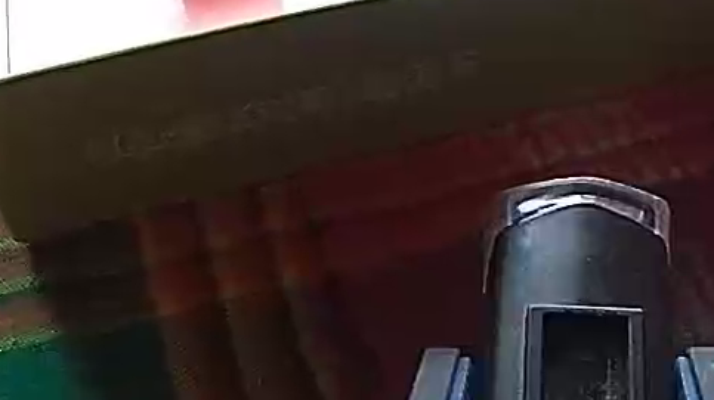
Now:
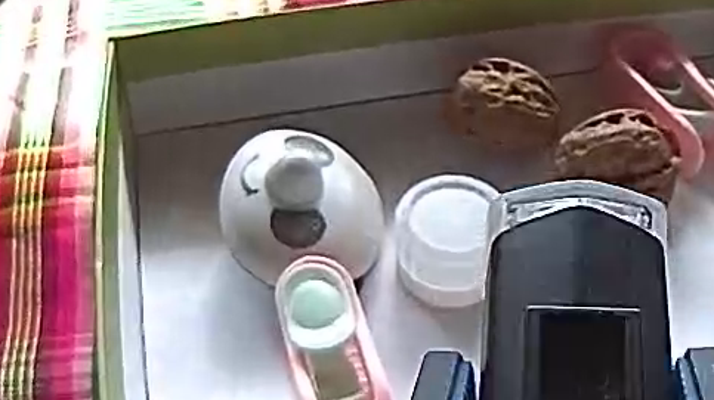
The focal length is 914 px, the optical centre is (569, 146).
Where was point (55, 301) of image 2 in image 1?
out of view
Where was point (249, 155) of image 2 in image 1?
out of view
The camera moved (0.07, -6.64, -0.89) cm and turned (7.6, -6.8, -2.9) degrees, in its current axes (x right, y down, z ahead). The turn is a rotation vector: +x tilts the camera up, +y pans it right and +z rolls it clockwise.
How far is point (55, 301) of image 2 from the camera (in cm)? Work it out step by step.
Match in image 1: out of view, so can't triangulate
Depth by eye ≈ 19.7 cm
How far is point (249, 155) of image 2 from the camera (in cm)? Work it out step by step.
Match in image 1: out of view, so can't triangulate
Depth by eye ≈ 20.7 cm
